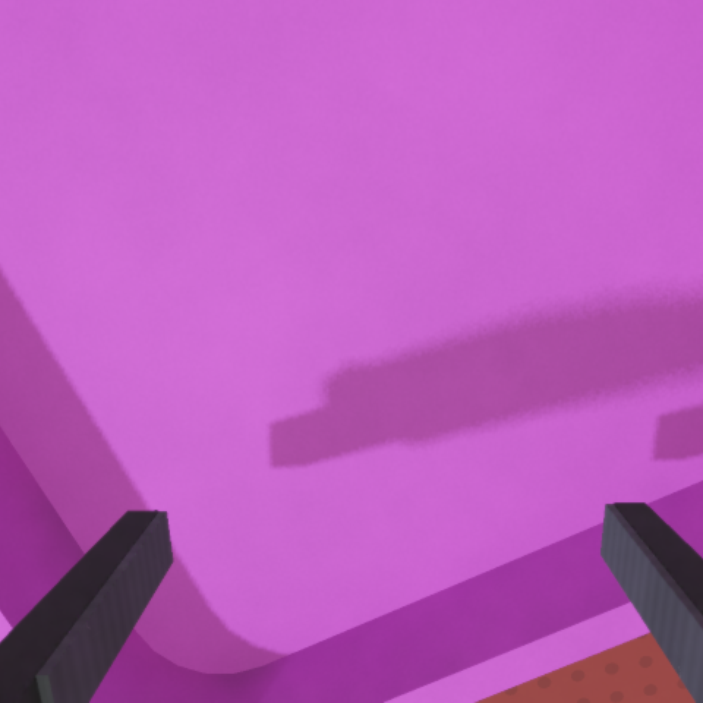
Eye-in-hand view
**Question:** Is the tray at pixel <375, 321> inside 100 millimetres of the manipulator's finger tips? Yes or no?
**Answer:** Yes

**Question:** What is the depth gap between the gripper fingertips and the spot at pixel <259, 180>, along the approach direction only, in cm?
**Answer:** 2.9 centimetres

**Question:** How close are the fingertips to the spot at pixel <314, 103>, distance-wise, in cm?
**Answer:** 8.3 centimetres

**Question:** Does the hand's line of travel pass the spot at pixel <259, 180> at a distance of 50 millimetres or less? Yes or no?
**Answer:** No

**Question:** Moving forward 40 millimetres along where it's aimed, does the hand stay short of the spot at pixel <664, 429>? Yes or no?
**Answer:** No

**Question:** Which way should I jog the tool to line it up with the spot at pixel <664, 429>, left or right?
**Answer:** Right

